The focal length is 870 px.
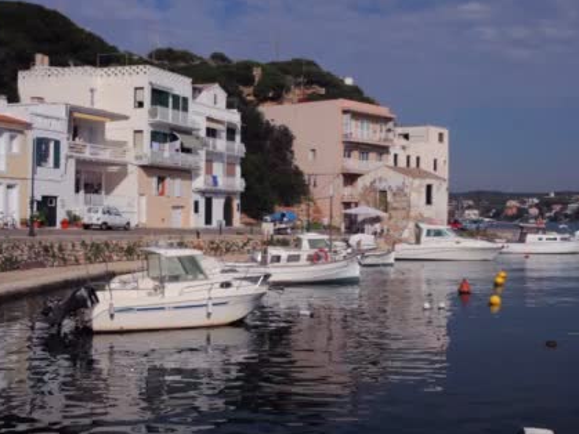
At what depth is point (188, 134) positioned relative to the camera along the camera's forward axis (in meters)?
65.3

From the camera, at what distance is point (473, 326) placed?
27.6 meters

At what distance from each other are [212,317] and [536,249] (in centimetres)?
5339

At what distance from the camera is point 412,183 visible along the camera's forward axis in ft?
254

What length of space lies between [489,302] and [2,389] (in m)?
22.0

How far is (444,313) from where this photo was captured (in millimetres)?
30912

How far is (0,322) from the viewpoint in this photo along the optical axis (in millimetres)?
25752

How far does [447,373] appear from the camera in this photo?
63.9 ft

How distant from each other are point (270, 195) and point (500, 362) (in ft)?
187

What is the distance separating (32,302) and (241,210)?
45.8 m

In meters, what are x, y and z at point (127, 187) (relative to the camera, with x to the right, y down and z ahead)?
(-11.02, -2.03, 60.10)

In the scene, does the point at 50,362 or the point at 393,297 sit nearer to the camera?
the point at 50,362

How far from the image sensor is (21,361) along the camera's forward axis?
807 inches

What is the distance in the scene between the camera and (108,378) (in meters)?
19.0

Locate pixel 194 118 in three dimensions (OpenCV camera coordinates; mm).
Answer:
(-7188, -7468, 66181)

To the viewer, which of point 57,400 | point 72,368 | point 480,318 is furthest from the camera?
point 480,318

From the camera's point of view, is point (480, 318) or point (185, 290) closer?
point (185, 290)

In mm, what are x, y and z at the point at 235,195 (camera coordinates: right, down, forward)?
(-4356, -1738, 70886)

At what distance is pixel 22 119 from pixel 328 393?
38.4 metres

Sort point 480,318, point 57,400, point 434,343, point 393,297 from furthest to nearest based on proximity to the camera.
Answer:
point 393,297, point 480,318, point 434,343, point 57,400

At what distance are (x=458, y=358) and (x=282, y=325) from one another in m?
7.20

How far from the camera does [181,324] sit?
2546 cm

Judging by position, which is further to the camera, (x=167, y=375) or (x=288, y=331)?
(x=288, y=331)
